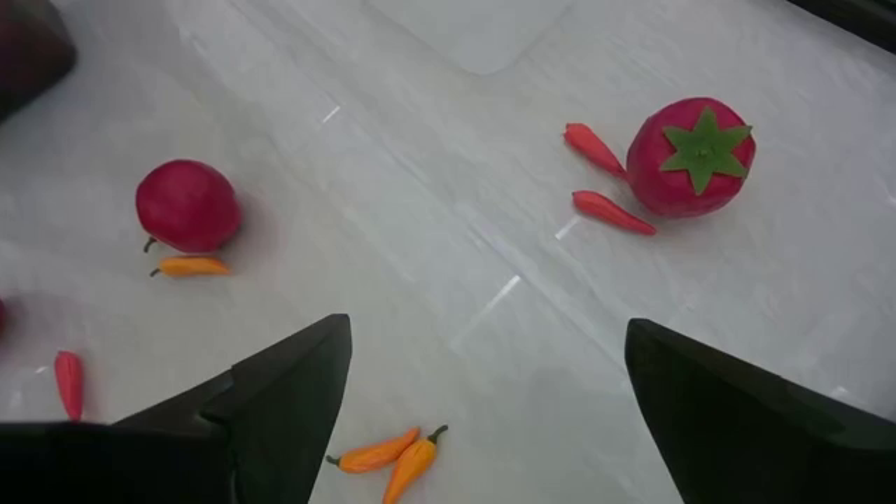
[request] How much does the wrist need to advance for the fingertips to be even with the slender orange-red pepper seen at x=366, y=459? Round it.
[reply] 12 cm
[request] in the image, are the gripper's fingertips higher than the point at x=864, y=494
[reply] yes
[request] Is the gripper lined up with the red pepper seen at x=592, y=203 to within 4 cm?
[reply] no
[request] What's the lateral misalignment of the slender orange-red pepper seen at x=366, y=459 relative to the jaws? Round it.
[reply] left: 6 cm
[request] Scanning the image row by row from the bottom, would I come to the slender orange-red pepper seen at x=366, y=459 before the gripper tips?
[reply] yes
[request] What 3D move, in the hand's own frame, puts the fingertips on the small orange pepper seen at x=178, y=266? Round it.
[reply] left: 22 cm, then down: 7 cm, then forward: 22 cm
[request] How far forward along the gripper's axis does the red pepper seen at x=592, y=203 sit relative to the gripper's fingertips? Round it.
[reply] 20 cm
